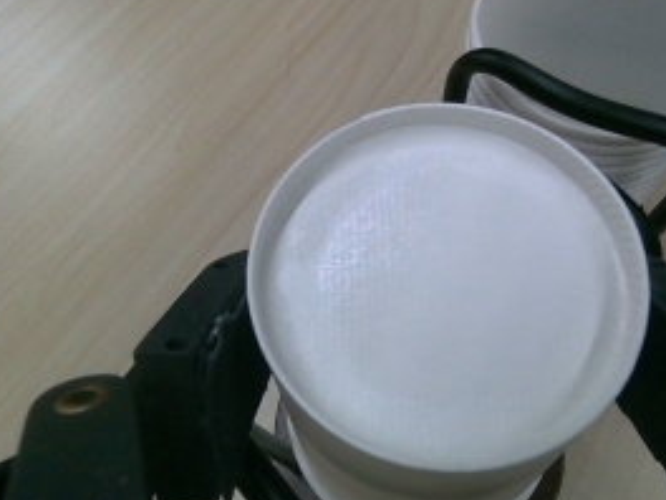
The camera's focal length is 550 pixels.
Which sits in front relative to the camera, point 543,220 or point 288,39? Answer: That would be point 543,220.
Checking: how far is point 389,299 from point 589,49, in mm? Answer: They're about 86 millimetres apart.
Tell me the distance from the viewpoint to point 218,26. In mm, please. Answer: The depth is 320 millimetres.
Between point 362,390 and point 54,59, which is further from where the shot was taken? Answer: Point 54,59 is farther.
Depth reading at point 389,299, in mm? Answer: That's 75 millimetres.
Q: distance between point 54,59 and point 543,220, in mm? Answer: Roughly 318 millimetres in a straight line.
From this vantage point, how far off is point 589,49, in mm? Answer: The camera is 120 millimetres from point 589,49.
